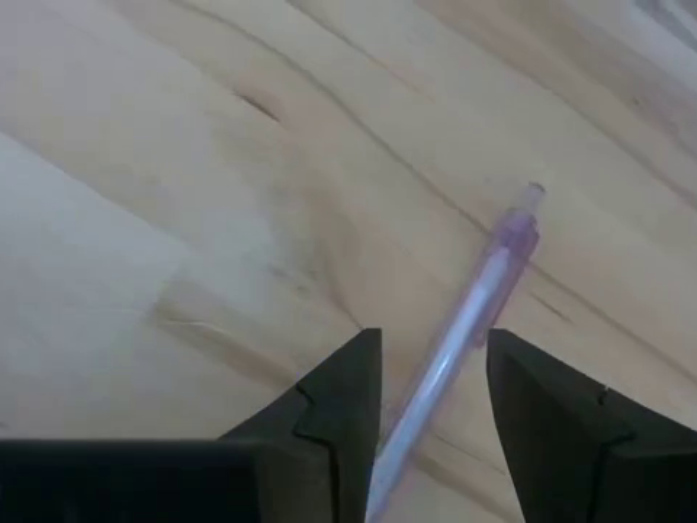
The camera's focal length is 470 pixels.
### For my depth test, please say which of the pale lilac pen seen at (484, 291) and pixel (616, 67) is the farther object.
pixel (616, 67)

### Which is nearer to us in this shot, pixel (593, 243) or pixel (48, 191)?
pixel (48, 191)

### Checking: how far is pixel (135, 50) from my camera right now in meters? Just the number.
0.132

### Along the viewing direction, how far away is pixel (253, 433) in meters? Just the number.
0.061

